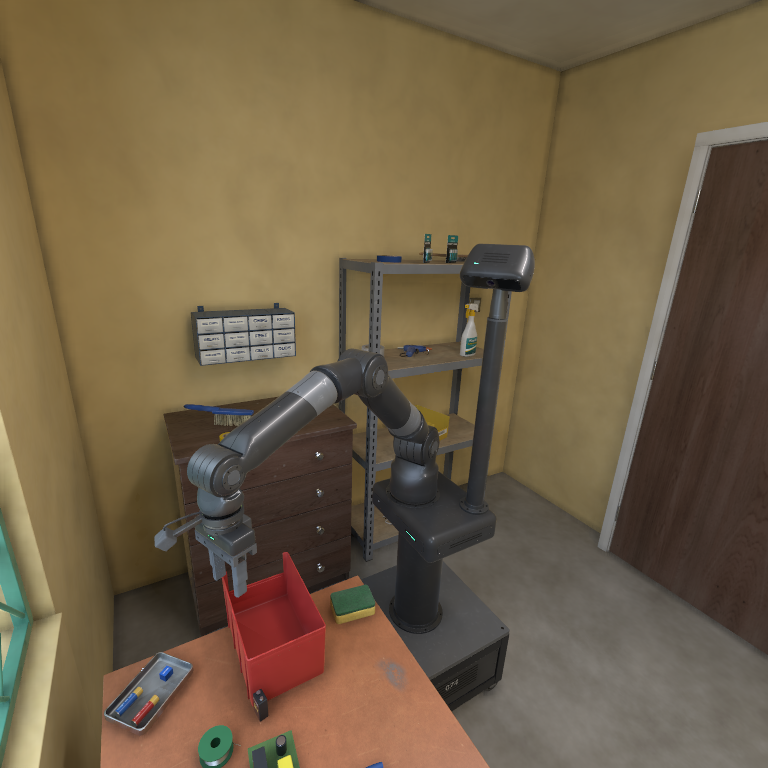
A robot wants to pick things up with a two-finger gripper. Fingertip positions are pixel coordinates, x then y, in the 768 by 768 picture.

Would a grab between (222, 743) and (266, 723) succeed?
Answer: No

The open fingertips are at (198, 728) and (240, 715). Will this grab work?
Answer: No

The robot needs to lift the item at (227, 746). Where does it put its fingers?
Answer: [[192, 761], [239, 739]]

